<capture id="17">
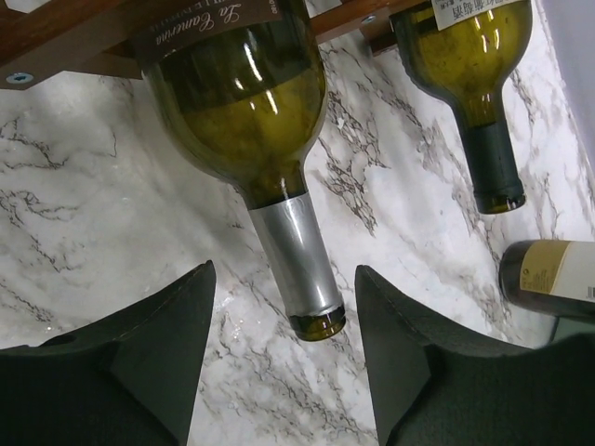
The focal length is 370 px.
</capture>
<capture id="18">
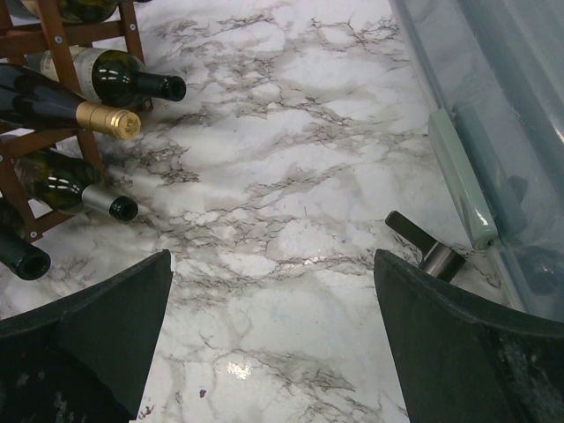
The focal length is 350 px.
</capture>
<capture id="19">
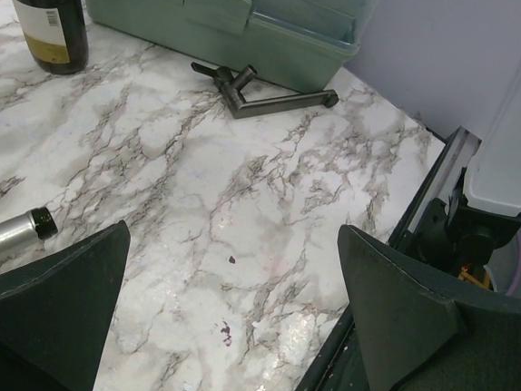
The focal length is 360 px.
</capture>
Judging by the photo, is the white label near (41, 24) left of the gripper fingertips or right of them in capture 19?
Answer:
Left
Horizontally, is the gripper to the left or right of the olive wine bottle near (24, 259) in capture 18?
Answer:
Right
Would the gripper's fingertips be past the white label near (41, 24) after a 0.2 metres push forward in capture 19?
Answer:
No
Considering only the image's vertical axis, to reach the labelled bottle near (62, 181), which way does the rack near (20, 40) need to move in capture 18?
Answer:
Down
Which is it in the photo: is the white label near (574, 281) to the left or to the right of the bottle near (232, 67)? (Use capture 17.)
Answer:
Right
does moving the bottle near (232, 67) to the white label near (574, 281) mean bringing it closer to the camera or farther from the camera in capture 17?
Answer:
Farther
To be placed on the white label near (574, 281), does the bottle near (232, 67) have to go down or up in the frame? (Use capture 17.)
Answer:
Down
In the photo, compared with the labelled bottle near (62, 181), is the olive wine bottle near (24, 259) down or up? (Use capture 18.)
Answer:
Down
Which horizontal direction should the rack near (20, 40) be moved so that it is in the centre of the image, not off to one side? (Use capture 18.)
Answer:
Right
